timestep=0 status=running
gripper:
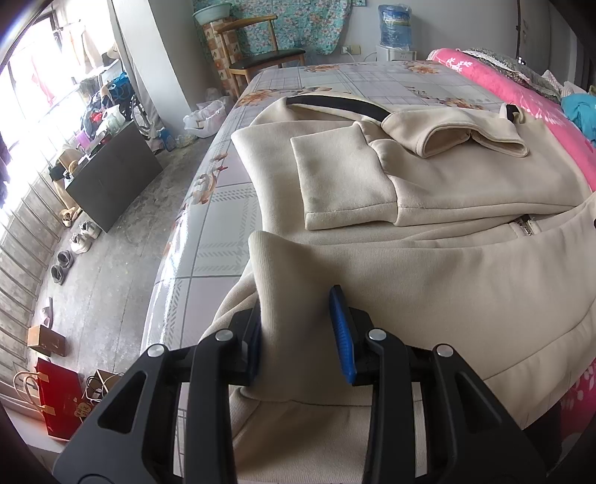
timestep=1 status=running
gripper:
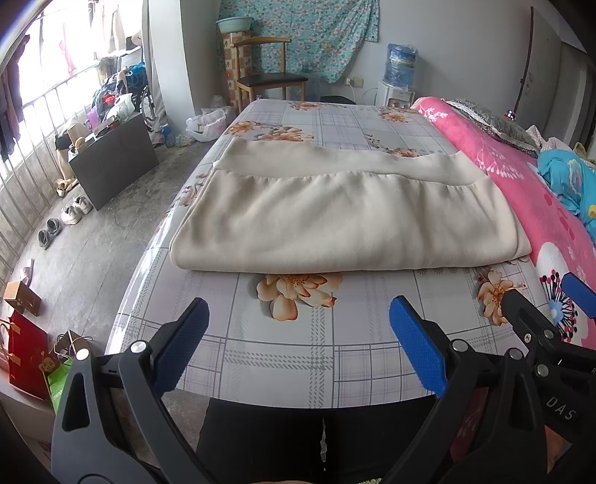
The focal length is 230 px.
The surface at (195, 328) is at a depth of 9.1 cm.
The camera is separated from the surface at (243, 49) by 131.8 cm.
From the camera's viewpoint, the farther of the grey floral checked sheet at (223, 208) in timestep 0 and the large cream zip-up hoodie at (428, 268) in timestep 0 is the grey floral checked sheet.
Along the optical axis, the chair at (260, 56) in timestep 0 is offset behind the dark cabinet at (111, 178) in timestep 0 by 18.2 cm.
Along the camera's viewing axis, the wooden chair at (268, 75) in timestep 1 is 132.1 cm out.
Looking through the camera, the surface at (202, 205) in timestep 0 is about 20.4 cm away.
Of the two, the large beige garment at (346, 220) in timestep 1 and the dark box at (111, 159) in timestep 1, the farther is the dark box.
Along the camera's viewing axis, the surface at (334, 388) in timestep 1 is 16.6 cm out.
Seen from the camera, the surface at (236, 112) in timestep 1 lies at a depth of 160.6 cm.
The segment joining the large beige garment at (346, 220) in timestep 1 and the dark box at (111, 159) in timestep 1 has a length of 144.0 cm.
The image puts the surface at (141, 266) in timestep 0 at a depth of 81.3 cm.
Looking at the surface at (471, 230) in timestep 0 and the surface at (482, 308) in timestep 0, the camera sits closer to the surface at (482, 308) in timestep 0.
